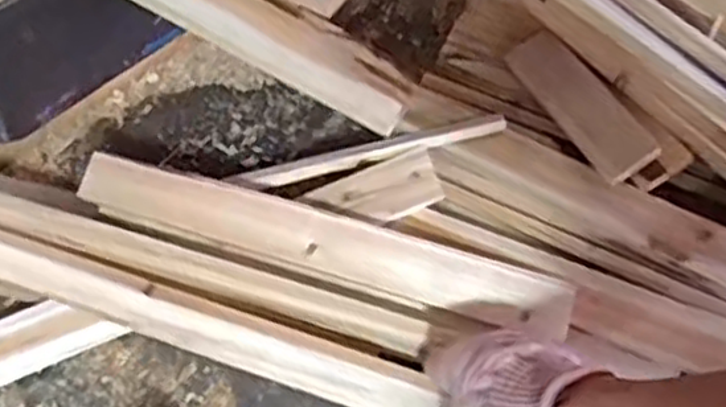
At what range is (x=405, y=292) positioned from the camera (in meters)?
0.687

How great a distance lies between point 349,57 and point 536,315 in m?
0.256

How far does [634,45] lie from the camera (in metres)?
0.743

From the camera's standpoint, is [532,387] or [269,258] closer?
[532,387]

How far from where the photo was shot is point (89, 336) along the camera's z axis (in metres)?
0.733

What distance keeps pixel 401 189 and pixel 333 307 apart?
0.135m

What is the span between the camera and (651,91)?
73.8 centimetres

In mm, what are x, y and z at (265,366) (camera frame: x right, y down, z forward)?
(-76, 128, 676)

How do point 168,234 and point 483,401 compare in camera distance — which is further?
point 168,234

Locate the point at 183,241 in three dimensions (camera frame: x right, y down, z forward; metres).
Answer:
(-0.146, 0.031, 0.703)

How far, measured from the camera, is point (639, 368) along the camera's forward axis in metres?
0.671

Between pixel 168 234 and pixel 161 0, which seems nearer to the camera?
pixel 161 0

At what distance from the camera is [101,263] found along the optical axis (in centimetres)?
68.4

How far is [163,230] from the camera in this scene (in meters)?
0.705

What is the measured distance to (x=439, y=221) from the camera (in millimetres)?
741

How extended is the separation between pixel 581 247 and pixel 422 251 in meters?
0.136

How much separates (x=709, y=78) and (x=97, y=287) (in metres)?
0.534

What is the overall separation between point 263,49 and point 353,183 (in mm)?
208

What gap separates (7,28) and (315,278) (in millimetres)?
294

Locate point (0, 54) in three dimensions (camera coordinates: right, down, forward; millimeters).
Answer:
(-260, -107, 620)

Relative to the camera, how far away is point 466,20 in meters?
0.865
